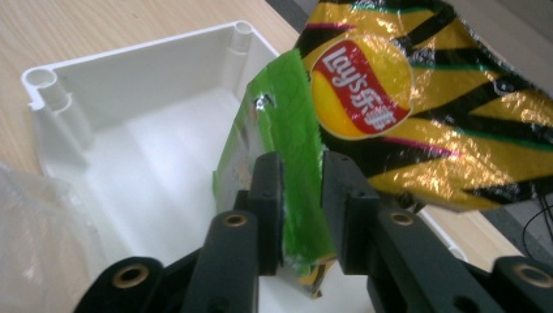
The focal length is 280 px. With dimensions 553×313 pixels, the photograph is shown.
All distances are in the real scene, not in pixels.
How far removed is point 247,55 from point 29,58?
8.70 inches

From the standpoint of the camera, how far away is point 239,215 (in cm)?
7.2

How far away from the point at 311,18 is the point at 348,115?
0.216ft

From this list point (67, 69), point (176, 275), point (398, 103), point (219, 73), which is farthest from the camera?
point (219, 73)

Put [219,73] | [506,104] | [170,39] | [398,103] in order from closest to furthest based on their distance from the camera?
[506,104] → [398,103] → [170,39] → [219,73]

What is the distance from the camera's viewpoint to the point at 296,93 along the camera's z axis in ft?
0.429

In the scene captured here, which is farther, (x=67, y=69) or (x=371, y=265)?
(x=67, y=69)

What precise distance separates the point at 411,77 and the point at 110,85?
0.226m

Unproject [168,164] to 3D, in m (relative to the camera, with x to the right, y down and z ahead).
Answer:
(-0.101, 0.007, 0.268)

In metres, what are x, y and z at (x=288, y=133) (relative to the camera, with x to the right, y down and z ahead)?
(0.006, -0.011, 0.133)

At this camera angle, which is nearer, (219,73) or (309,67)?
(309,67)

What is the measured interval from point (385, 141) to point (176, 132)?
21.2cm

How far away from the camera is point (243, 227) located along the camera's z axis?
68 millimetres

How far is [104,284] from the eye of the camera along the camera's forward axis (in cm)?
5.4

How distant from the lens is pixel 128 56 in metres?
0.225

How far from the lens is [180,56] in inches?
10.22

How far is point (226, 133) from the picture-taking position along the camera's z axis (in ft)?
1.000

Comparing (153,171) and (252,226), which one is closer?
(252,226)

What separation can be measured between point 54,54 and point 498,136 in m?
0.386

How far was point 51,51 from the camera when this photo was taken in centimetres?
29.7

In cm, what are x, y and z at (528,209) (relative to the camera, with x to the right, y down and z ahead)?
(128.1, 26.0, 142.1)

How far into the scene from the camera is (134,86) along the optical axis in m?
0.250

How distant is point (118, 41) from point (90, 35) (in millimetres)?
28
